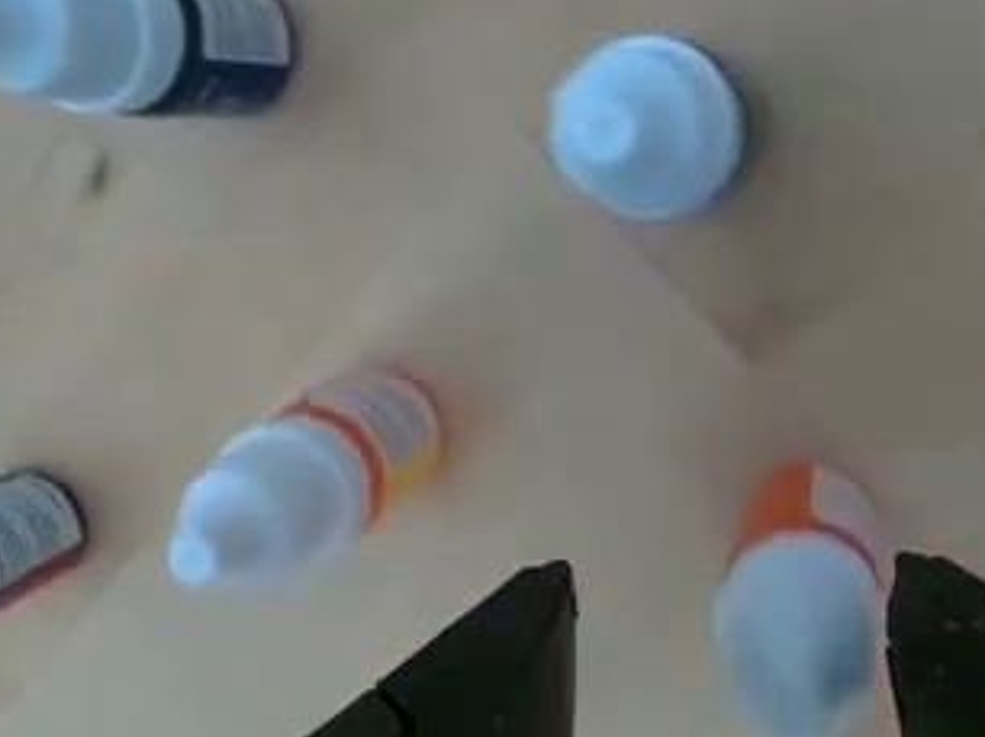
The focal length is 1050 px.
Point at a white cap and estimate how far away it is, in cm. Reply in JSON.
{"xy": [645, 127], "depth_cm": 9.2}
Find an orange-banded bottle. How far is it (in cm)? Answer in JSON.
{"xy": [803, 597], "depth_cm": 11.0}
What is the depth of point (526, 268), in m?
0.143
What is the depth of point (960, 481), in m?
0.139
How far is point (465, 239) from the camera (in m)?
0.144
